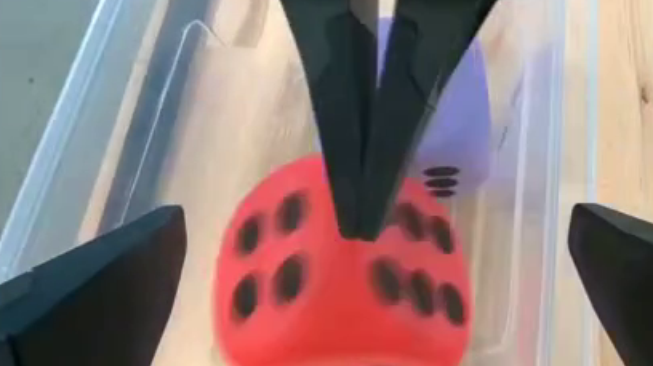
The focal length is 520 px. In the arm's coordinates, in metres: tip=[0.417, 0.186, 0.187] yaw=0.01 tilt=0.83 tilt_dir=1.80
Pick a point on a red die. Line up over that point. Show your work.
Red die: at (343, 310)
Going straight down, the gripper lands at: (441, 327)
Offset right in the image: about -0.015 m
Offset up in the image: about -0.013 m, after correcting for the viewing angle (in raw pixels, the point is above the landing spot)
Image right, in the arm's axes = (cos(yaw), sin(yaw)) = (cos(0.01), sin(0.01)) = (1.000, 0.010)
Image up, in the arm's axes = (-sin(yaw), cos(yaw)) = (-0.010, 1.000)
Move = offset right * image right + offset up * image up = -0.015 * (1.000, 0.010) + (-0.013) * (-0.010, 1.000) = (-0.015, -0.013) m
New position = tip + move = (0.417, 0.186) + (-0.015, -0.013) = (0.402, 0.173) m
Distance to move = sqrt((-0.015)^2 + (-0.013)^2) = 0.01985 m
Already lined up (within 0.02 m)? 0.01985 < 0.02, so yes
